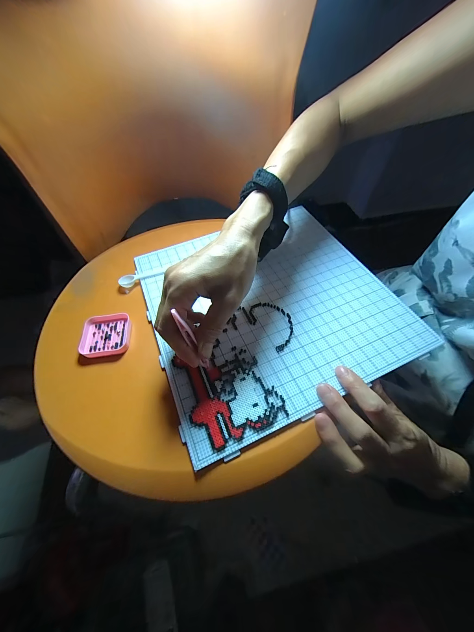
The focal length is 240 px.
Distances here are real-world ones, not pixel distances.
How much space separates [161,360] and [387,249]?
3.439ft

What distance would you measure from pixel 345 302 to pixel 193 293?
19.1 centimetres

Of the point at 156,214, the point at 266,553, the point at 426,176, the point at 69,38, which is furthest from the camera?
the point at 426,176

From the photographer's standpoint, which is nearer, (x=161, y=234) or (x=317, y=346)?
(x=317, y=346)

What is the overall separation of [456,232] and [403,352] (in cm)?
13.2

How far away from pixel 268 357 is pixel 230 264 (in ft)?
0.348

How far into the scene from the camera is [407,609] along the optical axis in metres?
0.409

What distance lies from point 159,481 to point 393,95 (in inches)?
16.24

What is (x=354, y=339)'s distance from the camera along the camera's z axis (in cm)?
25.6

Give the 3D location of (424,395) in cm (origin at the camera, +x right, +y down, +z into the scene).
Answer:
(26.5, 11.2, 33.2)

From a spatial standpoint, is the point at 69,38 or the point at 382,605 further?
the point at 382,605

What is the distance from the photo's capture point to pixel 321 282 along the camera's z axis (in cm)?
30.3

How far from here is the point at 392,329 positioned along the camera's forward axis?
10.21 inches

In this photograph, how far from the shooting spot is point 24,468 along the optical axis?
0.577 metres

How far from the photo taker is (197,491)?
0.192 meters

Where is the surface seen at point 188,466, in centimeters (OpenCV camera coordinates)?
(-4.1, 12.6, 19.8)

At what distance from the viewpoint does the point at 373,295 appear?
28.9 cm

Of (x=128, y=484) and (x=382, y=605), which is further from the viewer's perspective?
(x=382, y=605)

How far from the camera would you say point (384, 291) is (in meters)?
0.292

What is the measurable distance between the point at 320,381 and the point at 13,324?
85.7 centimetres

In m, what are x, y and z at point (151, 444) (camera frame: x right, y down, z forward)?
(-0.074, 0.111, 0.203)

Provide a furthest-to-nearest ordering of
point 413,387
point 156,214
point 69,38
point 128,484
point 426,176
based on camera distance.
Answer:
point 426,176 → point 156,214 → point 413,387 → point 69,38 → point 128,484

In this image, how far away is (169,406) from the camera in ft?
0.742
